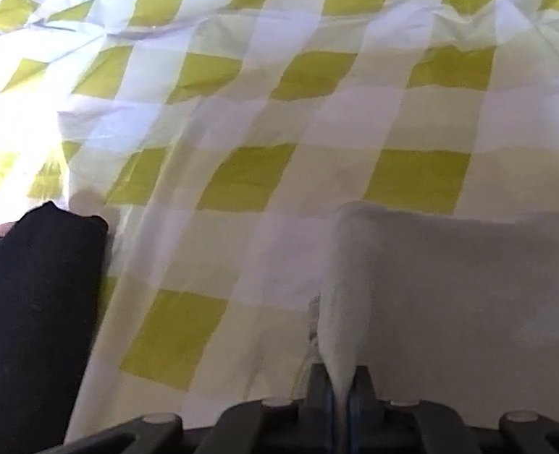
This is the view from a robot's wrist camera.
Report the depth value at the surface at [443, 17]. In cm, please. No need to be exact. Spell it out. Thirty-nine centimetres
Estimate the distance from the camera to the surface at [277, 210]. In cm, please. No need to be exact. Spell it out. Thirty-two centimetres
If I'm looking through this camera, how far away is the surface at [151, 103]? In cm, please. No need to be exact. Spell it out. Forty-seven centimetres
From the surface at [443, 17], how far is the surface at [174, 337]? In cm, please. No need to be exact. Spell it out. Thirty-one centimetres
Let me know the depth of the surface at [116, 411]. In cm, please. No need to be exact. Spell it out. Twenty-eight centimetres
What distance is the surface at [300, 437] from the camera at? In cm, please. No need to be exact. Spell it out. Nine centimetres
